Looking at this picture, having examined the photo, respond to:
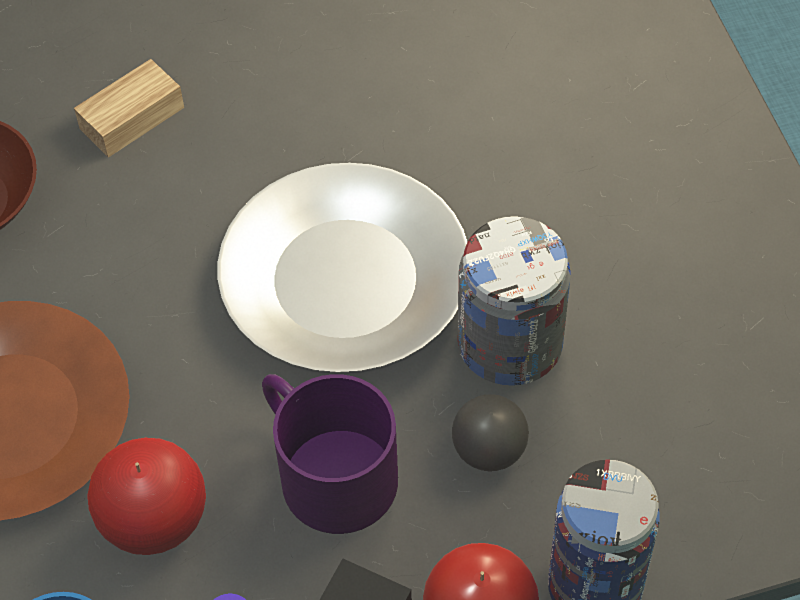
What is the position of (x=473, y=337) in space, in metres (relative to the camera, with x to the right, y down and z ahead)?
(0.055, 0.028, 1.302)

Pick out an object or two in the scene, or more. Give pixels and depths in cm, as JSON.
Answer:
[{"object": "ball", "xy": [490, 432], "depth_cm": 125.9}, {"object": "mug", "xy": [334, 446], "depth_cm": 131.2}]

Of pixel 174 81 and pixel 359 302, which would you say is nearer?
pixel 359 302

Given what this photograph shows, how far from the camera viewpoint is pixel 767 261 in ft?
4.595

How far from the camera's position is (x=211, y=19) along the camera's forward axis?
1.555 meters

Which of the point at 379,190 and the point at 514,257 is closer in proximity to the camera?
the point at 514,257

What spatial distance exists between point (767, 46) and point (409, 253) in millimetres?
1311

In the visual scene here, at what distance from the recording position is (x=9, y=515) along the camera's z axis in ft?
4.170

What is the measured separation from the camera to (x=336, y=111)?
149.4 cm

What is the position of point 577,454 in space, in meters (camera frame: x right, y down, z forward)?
(0.133, 0.116, 1.309)

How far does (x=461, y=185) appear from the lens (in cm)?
144.8

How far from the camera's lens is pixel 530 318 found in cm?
125.8

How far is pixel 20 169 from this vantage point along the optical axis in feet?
4.737

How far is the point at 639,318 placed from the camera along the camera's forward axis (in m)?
1.373

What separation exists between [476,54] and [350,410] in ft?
1.287

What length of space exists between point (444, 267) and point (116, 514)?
33.7 centimetres

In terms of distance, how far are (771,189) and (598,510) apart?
42.2 cm

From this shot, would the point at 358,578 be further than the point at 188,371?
No
